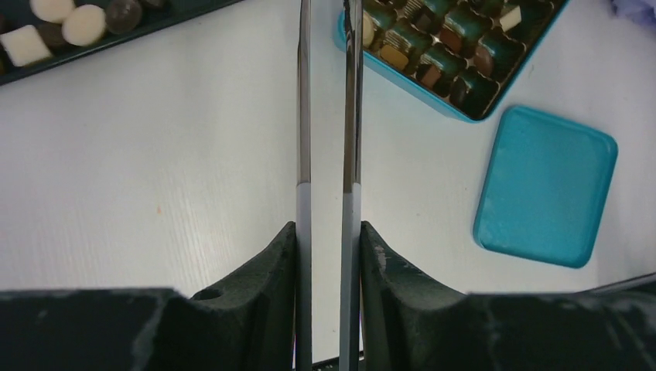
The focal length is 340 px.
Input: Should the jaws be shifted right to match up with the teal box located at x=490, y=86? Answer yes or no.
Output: yes
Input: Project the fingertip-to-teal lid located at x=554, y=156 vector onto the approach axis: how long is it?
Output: about 22.2 centimetres
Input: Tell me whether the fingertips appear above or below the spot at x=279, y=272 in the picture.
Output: above
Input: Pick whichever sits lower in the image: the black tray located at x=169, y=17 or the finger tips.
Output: the finger tips
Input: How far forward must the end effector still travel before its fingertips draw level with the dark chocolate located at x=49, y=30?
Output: about 20.6 centimetres
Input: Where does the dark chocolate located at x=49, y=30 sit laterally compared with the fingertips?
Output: left by 24.1 centimetres
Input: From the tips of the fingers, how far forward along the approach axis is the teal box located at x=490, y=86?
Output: about 22.1 centimetres
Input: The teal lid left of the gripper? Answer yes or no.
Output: no
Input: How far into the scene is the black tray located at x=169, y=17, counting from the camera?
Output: about 29.9 centimetres
